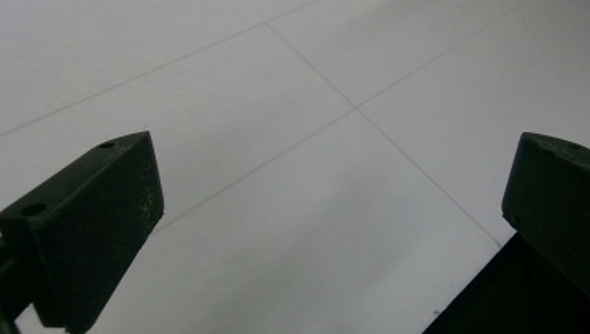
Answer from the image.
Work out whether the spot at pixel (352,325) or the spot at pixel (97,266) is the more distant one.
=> Farther: the spot at pixel (352,325)
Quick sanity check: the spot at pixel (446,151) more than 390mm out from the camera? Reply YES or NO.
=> NO
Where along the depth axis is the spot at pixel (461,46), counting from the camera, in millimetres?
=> Close to 242mm.
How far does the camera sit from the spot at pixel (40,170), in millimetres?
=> 174mm, roughly.
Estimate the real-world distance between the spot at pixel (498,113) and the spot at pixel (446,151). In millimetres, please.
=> Estimated: 51mm.
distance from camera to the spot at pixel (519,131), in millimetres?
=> 206mm.
